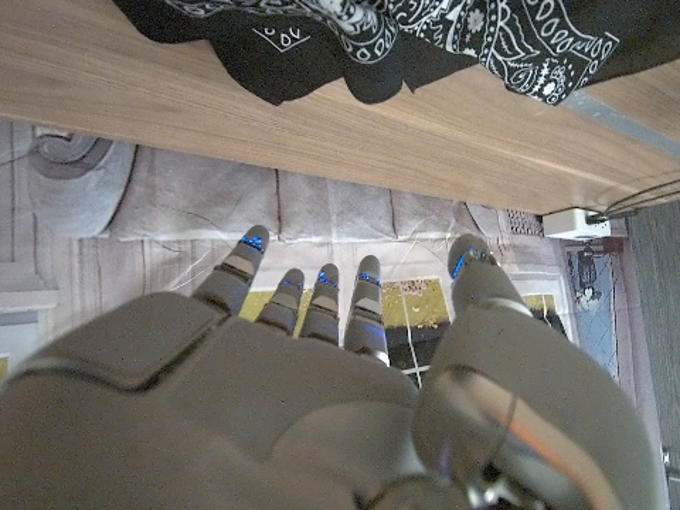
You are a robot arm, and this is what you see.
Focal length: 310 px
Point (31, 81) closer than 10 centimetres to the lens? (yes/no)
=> No
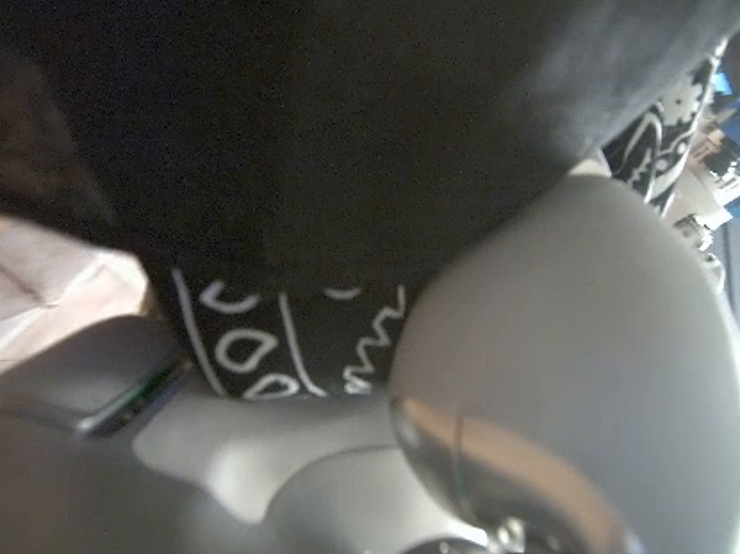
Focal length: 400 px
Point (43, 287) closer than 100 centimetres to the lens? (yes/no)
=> Yes
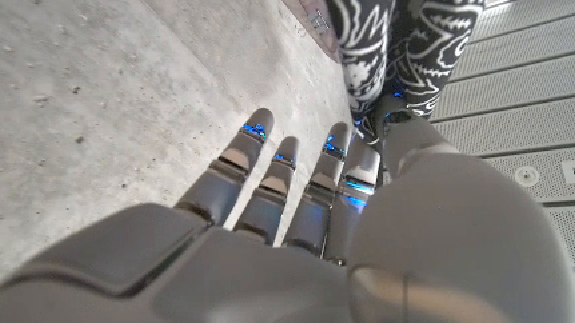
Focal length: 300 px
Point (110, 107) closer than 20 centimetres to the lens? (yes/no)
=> No
